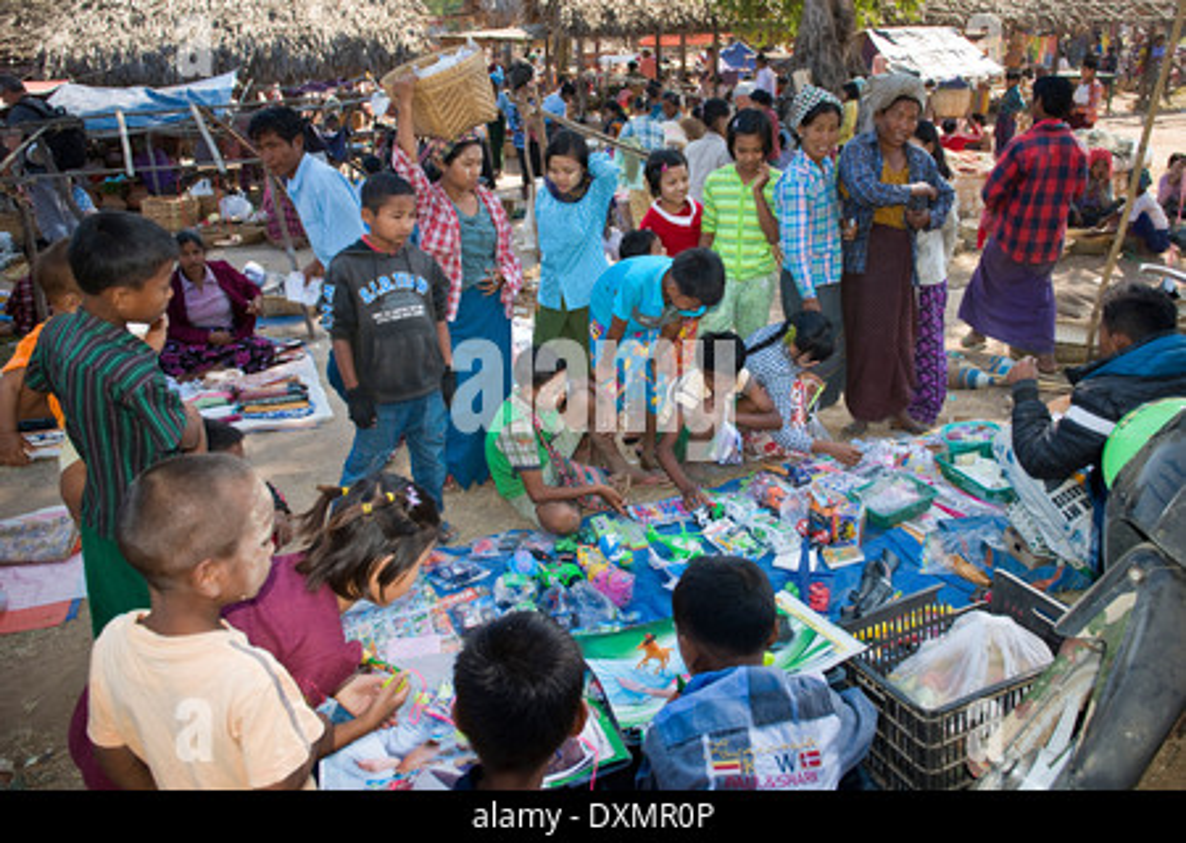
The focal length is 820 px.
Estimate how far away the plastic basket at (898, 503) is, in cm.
354.9
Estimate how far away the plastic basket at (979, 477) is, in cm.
372.5
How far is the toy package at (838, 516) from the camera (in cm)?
336.9
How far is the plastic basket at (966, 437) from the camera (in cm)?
402.5
